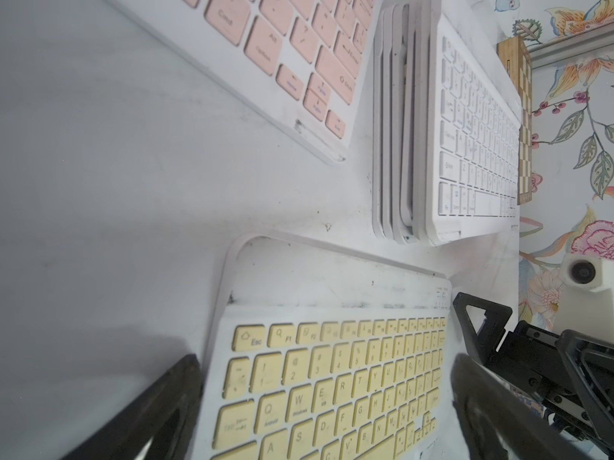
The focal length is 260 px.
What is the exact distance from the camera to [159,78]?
0.295ft

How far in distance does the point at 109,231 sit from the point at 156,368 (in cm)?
4.6

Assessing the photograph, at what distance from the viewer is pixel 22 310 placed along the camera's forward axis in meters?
0.073

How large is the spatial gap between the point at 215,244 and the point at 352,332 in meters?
0.094

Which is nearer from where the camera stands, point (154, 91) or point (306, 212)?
point (154, 91)

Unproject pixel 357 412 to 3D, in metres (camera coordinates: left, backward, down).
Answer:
(-0.031, -0.158, 0.104)

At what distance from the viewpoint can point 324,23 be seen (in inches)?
5.21

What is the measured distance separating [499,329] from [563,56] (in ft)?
2.018

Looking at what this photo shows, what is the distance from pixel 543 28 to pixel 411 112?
0.603 m

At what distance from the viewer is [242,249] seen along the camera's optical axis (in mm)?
110

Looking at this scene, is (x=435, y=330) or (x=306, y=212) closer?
(x=306, y=212)

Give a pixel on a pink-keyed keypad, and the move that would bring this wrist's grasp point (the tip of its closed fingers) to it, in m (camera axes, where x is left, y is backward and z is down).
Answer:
(303,49), offset (0.009, -0.028, -0.131)

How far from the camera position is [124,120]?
8.4 cm

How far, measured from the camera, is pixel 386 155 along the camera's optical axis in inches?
6.51

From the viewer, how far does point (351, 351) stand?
153mm

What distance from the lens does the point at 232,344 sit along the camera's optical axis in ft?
0.349

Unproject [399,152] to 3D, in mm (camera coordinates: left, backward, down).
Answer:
(-61, -162, -47)

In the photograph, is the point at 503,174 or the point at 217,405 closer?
the point at 217,405
